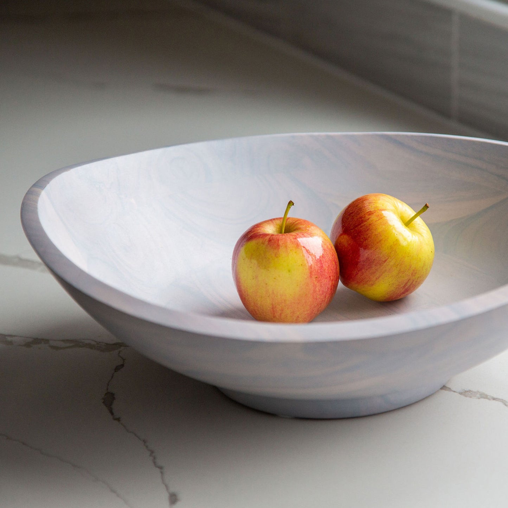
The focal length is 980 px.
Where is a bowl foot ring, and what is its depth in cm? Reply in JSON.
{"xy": [332, 403], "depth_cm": 62.6}
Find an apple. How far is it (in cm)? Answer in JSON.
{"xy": [285, 269], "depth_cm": 65.1}
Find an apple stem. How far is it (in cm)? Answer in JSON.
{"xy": [286, 216], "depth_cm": 67.7}
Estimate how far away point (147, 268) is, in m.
0.732
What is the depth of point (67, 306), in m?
0.802
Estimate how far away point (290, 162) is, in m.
0.811
